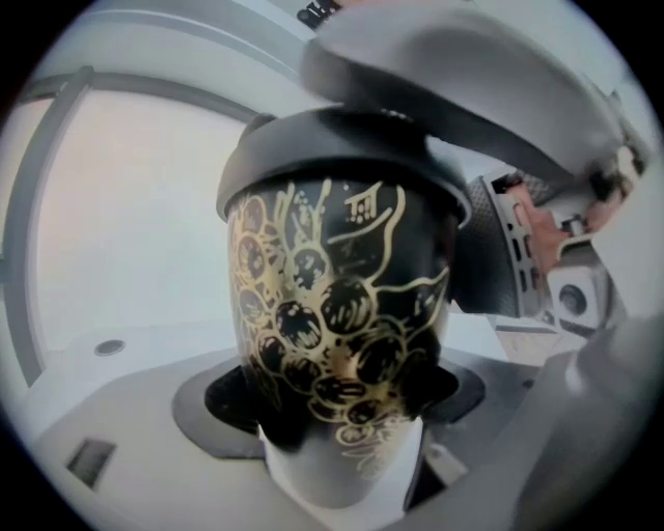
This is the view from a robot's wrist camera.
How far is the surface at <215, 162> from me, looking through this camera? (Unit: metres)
0.58 m
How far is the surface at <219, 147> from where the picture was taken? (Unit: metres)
0.58 m
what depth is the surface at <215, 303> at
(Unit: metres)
0.62 m
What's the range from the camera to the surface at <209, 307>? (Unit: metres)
0.59 m
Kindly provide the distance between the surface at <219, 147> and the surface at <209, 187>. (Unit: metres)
0.24 m
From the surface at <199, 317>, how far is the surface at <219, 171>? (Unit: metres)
0.71 m
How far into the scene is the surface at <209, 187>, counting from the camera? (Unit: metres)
0.57 m
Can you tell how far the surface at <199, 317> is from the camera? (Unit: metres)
0.56 m
